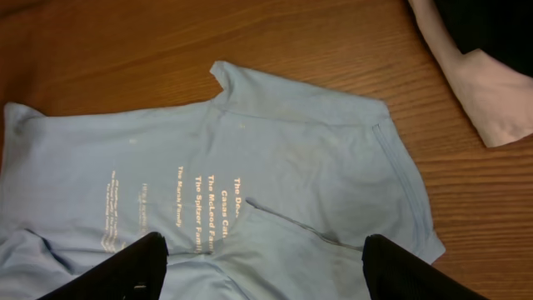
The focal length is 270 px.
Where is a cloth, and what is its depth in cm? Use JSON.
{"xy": [115, 176], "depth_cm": 42.7}
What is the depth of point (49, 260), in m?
0.45
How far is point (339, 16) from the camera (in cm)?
35.0
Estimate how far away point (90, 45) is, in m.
0.47
